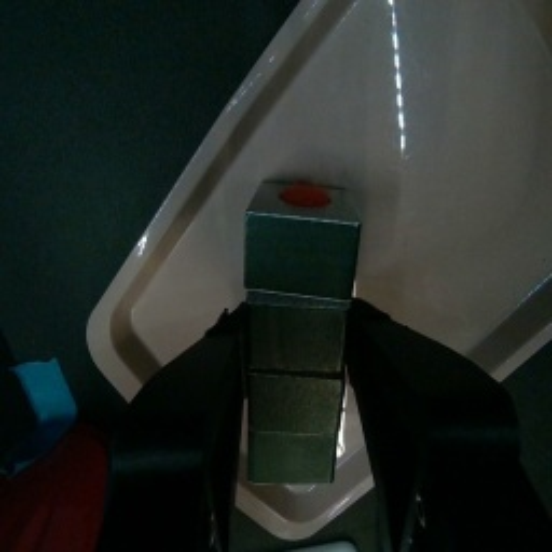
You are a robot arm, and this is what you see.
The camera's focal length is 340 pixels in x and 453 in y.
camera-to-point at (91, 395) distance: 18.1 centimeters
the point at (199, 126) depth estimate: 13.9 centimeters
the point at (149, 203) range from camera: 15.0 centimeters
depth reading for the point at (449, 65): 12.9 centimeters
the point at (471, 169) depth estimate: 14.0 centimeters
the point at (149, 203) distance from the point at (199, 126): 3.5 centimeters
distance camera to the point at (505, 218): 14.6 centimeters
the point at (26, 59) depth estimate: 13.4 centimeters
